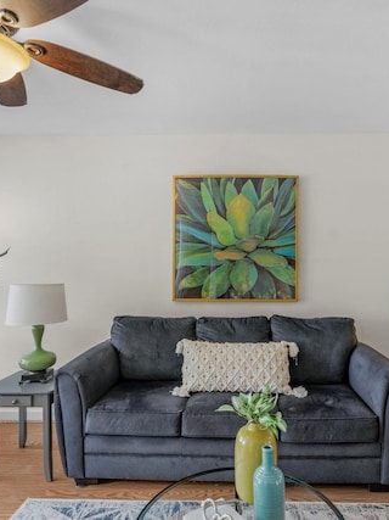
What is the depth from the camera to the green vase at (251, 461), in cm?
155.4
